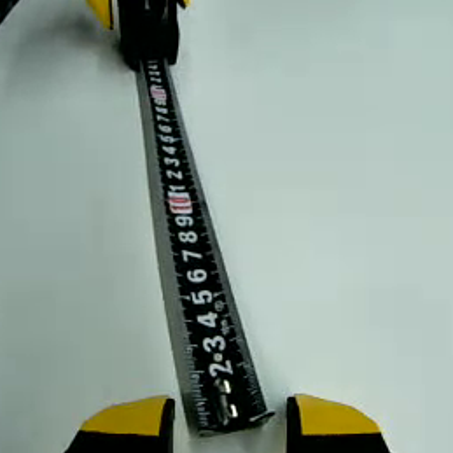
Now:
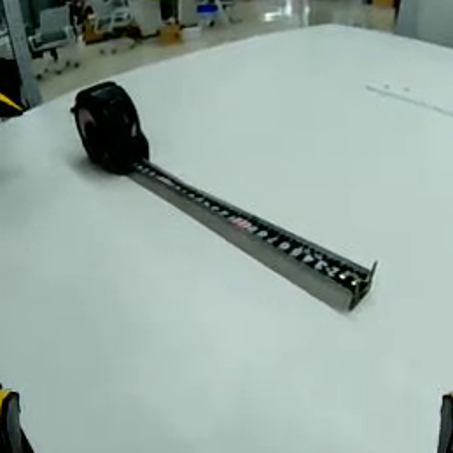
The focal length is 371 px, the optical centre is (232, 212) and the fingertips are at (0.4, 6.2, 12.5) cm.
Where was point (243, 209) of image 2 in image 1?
[205, 184]
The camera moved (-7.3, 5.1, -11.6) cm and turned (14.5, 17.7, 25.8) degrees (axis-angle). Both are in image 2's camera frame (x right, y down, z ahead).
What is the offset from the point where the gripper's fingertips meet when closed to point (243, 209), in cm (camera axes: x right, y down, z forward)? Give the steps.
Same point in image 1: (205, 184)
Lens distortion: small
Without the rotation = (205, 184) rotated by (-14.5, -17.7, -25.8) degrees = (97, 321)
Shift in x = 97 - 243 = -146 px
Pixels from centre = 97 - 232 = -135 px
Depth = (focal length · move right - pixels from centre · move ahead) / shift = (371 · (-7.3) - (-135) · (-11.6)) / (-146) = (-2708.3 - 1566) / (-146) = -4274.3 / (-146) = 29.3 cm
Right of the camera = (x - centre x) · depth / focal length = (243 - 232) · 29.3 / 371 = 0.9 cm
Down from the camera = (y - centre y) · depth / focal length = (209 - 212) · 29.3 / 371 = -0.2 cm
From the fingertips = (right, down, depth) - fingertips = (0.9, -0.2, 29.3) - (0.4, 6.2, 12.5) = (0.5, -6.4, 16.8) cm
Between the fingers? no
